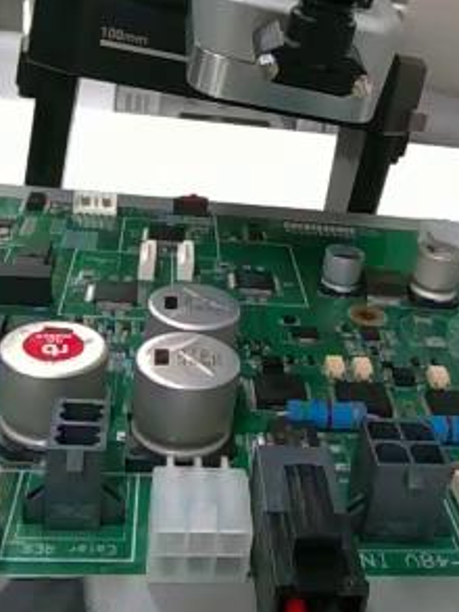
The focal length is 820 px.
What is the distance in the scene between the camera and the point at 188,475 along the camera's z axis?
129 mm

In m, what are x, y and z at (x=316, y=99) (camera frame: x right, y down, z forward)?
(0.016, -0.039, 0.151)

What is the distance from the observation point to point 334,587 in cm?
10.5

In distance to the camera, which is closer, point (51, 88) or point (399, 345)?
point (399, 345)

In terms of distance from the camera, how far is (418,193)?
735 mm

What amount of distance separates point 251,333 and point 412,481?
6.7 centimetres

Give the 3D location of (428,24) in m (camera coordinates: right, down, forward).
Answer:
(0.571, -0.811, 2.254)

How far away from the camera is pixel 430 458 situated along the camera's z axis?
13.1 cm

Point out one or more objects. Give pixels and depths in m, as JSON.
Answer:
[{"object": "plug", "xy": [301, 546], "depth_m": 0.110}]

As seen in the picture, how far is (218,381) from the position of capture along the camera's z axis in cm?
14.1

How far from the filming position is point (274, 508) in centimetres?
11.6

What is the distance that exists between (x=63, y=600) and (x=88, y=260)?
4.66 inches

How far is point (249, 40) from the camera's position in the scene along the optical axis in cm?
14.6

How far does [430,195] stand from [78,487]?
653 mm

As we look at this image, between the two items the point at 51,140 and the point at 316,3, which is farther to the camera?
the point at 51,140

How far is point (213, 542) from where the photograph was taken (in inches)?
4.71

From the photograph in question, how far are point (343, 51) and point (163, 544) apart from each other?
0.083 m

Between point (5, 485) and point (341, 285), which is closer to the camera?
point (5, 485)
